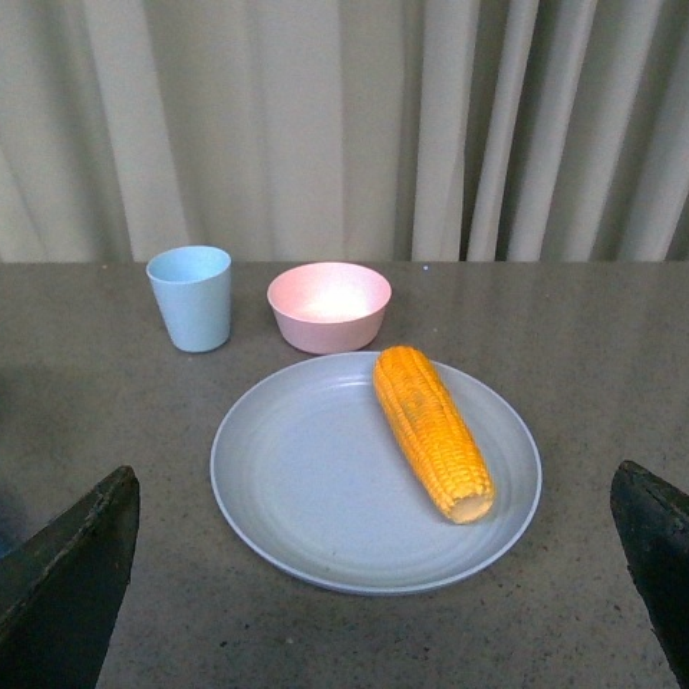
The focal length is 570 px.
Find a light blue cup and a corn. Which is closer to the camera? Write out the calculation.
Light blue cup: at (193, 329), depth ≈ 53.3 cm
Corn: at (432, 434), depth ≈ 38.2 cm
Depths: 38.2 < 53.3
Closer: corn
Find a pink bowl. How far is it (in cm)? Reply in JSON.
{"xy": [327, 305], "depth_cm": 60.7}
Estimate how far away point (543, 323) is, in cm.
59.4
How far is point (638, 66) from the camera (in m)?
0.58
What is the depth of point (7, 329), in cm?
59.8
